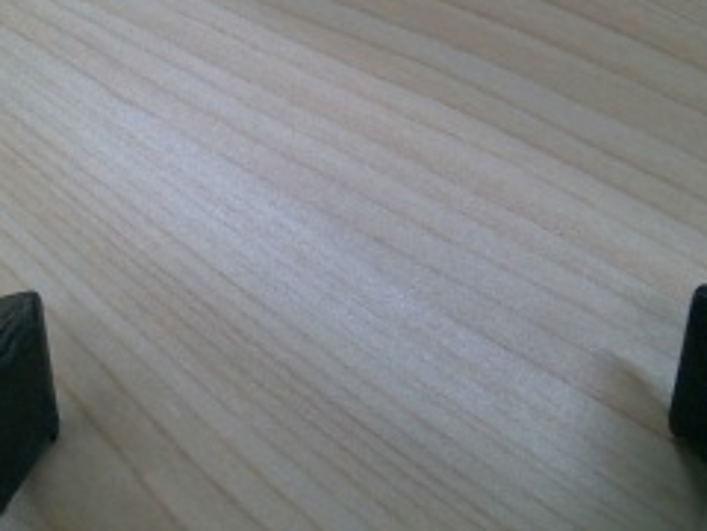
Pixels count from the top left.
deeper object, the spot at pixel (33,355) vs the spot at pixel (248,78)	the spot at pixel (248,78)
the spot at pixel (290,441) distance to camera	0.097 meters
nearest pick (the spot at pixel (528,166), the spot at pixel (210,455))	the spot at pixel (210,455)
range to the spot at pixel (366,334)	0.105 meters
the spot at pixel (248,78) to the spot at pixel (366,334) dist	0.058 meters
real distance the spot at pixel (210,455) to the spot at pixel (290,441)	0.012 meters
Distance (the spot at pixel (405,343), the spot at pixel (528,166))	0.042 meters
